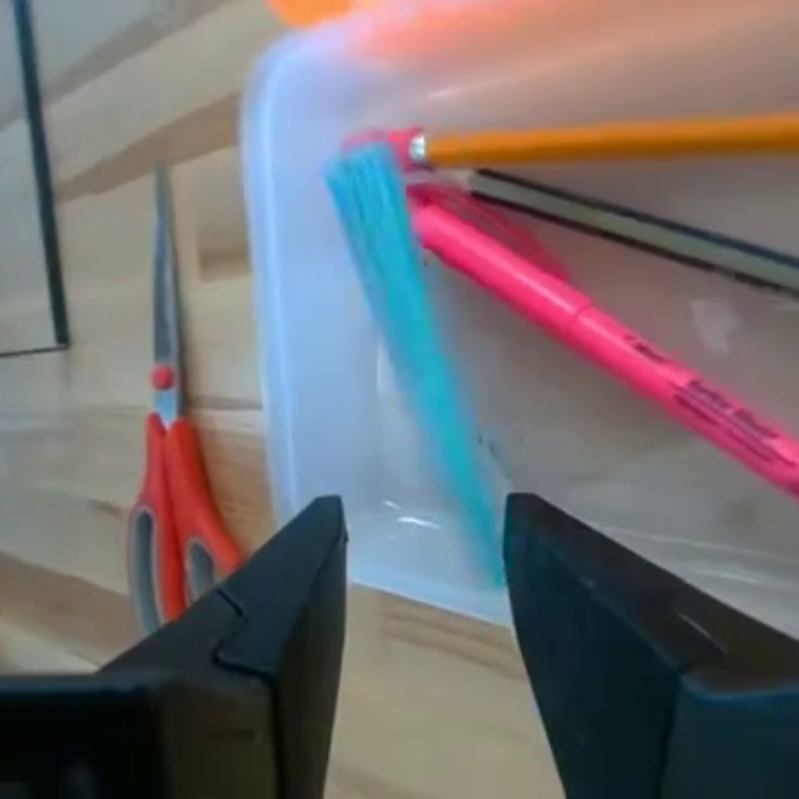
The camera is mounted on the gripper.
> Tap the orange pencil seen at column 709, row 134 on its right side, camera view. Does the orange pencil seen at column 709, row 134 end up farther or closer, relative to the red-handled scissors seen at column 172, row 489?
closer
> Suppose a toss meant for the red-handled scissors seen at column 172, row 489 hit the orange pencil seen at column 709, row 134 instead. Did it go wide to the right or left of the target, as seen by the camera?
right
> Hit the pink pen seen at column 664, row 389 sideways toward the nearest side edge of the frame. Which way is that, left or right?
right
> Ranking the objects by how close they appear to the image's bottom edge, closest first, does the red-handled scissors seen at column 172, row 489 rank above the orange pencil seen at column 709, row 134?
yes
